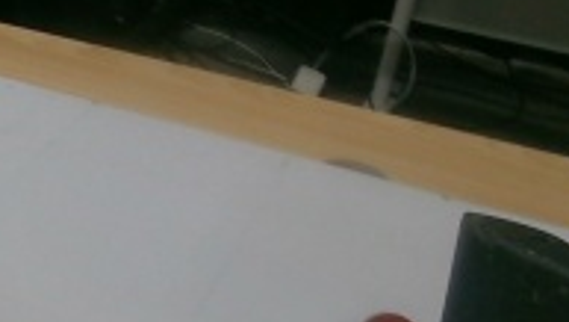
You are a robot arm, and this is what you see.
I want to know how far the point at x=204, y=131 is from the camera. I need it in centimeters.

36.3

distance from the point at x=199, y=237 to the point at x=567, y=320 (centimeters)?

22.2

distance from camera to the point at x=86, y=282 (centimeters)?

25.9

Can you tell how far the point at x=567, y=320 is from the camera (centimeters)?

8.2

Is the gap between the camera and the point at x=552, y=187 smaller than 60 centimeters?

yes

